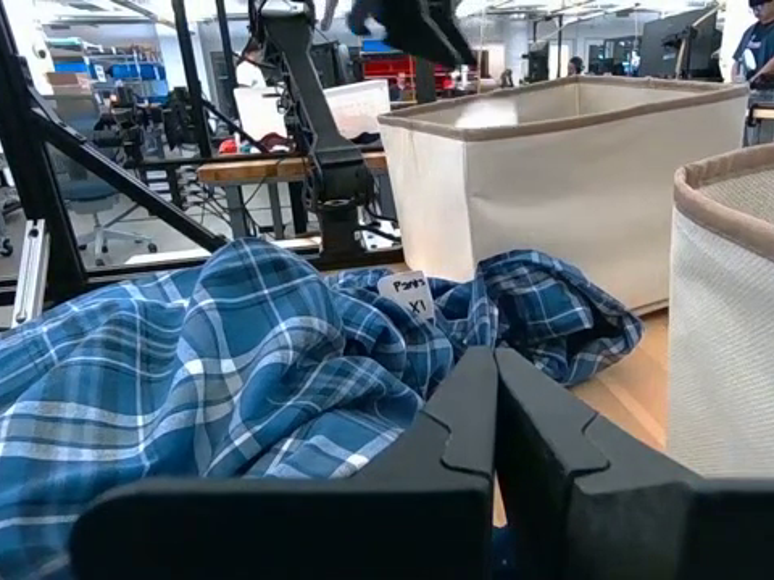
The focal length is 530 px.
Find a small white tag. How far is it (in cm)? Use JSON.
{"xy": [403, 289], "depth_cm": 34.6}
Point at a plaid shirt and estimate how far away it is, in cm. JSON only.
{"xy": [239, 368], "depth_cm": 21.1}
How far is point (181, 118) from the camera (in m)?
3.093
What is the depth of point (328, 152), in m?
0.696
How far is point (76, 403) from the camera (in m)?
0.179
